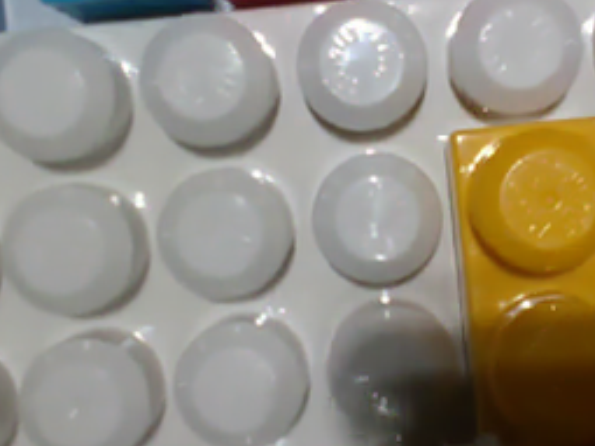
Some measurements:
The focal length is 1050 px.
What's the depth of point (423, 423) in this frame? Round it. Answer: 0.22 meters
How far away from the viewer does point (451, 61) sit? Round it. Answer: 0.22 meters
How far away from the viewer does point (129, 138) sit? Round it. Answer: 0.23 meters
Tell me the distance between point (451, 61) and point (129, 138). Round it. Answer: 0.07 meters
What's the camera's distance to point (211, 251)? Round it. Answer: 0.22 meters
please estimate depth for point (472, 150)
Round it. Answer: 0.21 meters
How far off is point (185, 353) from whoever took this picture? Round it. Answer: 0.22 meters
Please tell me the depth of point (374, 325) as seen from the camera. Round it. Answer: 0.22 meters
